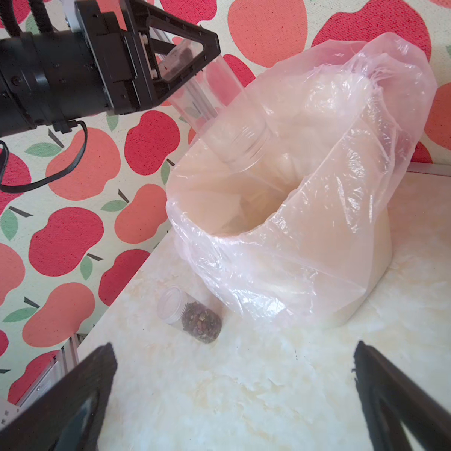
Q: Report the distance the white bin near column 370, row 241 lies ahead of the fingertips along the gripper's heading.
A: 97 mm more.
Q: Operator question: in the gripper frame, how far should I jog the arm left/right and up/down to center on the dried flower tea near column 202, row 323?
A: To center the dried flower tea near column 202, row 323 on the tool axis, the gripper moves 57 mm left and 265 mm down.
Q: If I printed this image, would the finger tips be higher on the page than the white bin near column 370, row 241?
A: No.
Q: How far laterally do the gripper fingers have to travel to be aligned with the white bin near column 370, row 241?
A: Something like 100 mm right.
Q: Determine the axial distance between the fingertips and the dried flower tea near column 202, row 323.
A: 257 mm along the approach axis.
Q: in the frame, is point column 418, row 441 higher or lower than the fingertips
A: Point column 418, row 441 is lower in the frame.
